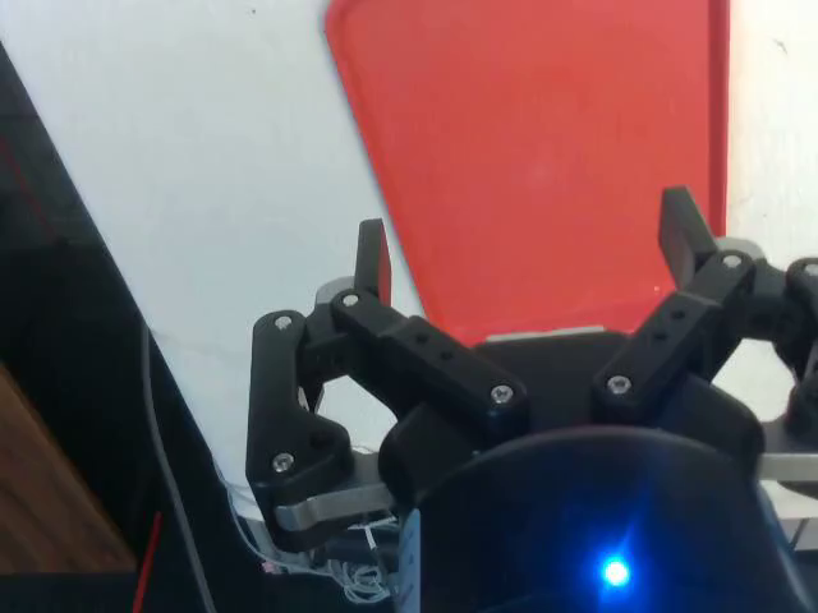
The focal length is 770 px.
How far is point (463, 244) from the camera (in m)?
0.66
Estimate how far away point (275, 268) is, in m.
0.69
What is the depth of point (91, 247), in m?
1.79
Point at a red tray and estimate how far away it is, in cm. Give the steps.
Location: (529, 127)
Edges: (375, 171), (725, 171)
Size in pixels = 725 - 375 = 350 px
Physical size ≈ 26.8 cm
Depth = focal length · physical size / size in pixels = 770 · 26.8 / 350 = 59.0 cm
